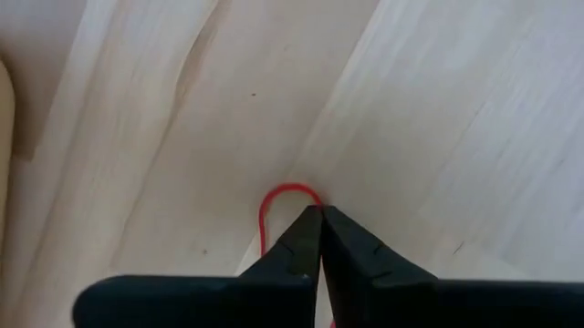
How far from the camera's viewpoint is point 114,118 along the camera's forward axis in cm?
10.1

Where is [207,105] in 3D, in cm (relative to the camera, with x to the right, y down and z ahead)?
(-2.9, -2.0, 9.7)

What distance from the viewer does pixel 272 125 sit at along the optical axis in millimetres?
96

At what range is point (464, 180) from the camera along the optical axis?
0.093 m

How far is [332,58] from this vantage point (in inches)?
3.57

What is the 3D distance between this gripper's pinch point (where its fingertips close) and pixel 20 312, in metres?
0.129

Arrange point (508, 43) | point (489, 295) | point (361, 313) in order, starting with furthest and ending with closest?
point (508, 43) > point (361, 313) > point (489, 295)

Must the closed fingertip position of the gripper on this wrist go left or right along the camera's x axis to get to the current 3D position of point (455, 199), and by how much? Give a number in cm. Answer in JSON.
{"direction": "right", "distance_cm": 4.1}

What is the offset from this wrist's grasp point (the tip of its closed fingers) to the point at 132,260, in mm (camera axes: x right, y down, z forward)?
(-71, 16, 0)

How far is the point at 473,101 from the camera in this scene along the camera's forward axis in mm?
88

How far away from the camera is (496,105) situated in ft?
0.288

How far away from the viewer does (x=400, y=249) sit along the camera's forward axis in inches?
3.87

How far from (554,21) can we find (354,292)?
0.093m

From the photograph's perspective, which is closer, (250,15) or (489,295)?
(489,295)

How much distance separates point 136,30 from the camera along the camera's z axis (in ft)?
0.313

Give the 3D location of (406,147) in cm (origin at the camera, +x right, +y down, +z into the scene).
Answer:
(3.5, -0.6, 9.3)

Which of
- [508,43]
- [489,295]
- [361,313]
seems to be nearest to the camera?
[489,295]

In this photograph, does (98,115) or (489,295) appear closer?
(489,295)

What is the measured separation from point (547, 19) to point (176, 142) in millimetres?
118

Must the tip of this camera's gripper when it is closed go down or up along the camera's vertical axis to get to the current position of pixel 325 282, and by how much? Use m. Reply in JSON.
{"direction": "down", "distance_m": 0.022}

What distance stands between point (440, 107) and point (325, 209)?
0.048 metres

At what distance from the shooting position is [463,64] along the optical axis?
0.087 meters

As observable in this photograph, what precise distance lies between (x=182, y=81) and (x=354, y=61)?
56mm

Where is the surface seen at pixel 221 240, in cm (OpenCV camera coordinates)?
(-2.6, 2.6, 10.5)

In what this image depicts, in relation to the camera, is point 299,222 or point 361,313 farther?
point 299,222

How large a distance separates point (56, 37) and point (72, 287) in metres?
0.093

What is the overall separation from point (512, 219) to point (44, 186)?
16.3 cm
